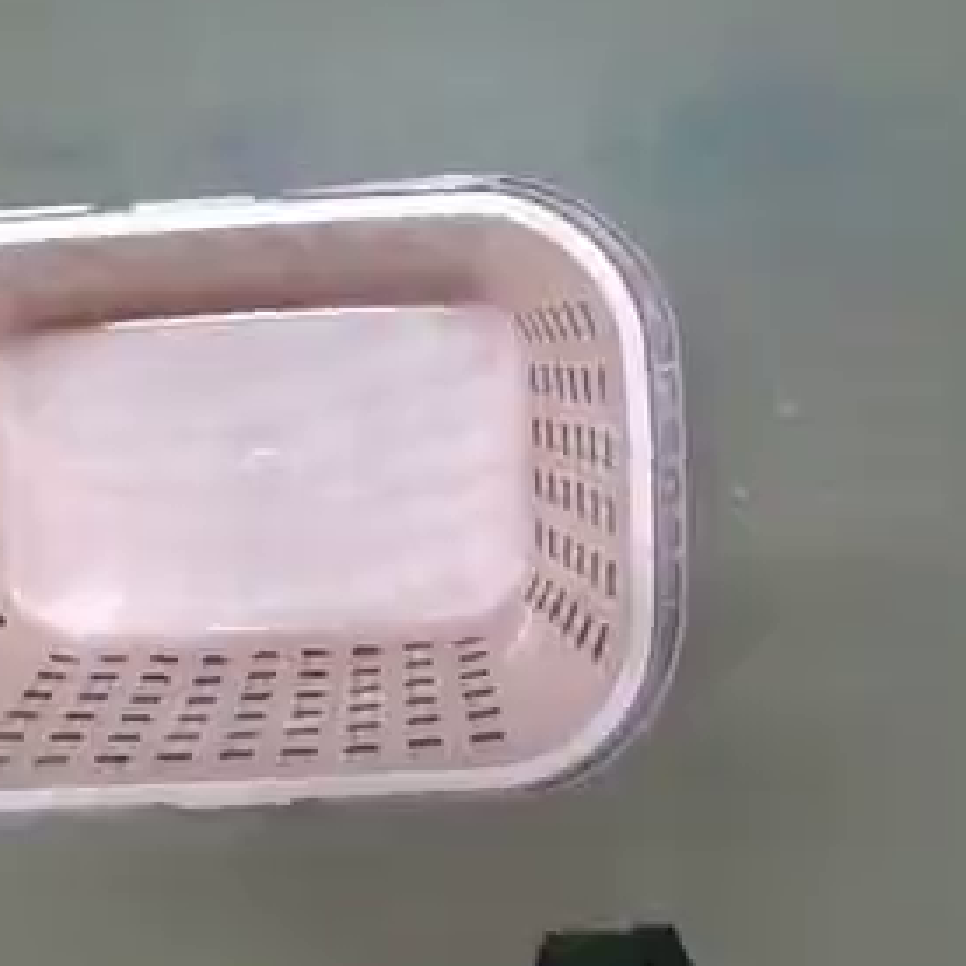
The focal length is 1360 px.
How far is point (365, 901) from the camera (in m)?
0.628
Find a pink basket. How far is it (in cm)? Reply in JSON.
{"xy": [211, 498], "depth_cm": 60.2}
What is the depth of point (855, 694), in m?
0.608
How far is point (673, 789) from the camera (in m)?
0.616
